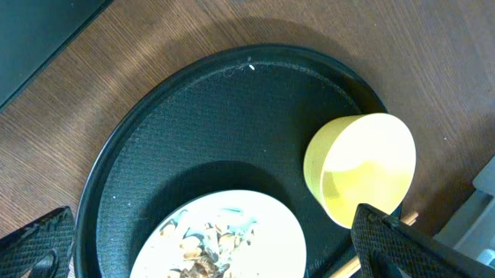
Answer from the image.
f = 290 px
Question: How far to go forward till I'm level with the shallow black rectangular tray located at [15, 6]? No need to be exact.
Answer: Still 15 centimetres.

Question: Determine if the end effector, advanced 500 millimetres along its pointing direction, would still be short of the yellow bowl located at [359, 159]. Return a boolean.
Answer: False

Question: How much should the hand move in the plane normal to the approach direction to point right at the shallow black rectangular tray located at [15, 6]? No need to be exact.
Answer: Go 15 centimetres left and 6 centimetres up.

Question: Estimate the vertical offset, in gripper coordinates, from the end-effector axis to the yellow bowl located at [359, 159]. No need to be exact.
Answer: It's 11 centimetres down in the gripper's frame.

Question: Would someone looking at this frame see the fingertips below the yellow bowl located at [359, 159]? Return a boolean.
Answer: True.

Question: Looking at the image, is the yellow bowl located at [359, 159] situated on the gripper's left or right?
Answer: Right, as far as I can tell.

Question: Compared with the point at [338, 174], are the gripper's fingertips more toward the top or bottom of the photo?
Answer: The gripper's fingertips are closer to the bottom edge than the point at [338, 174].

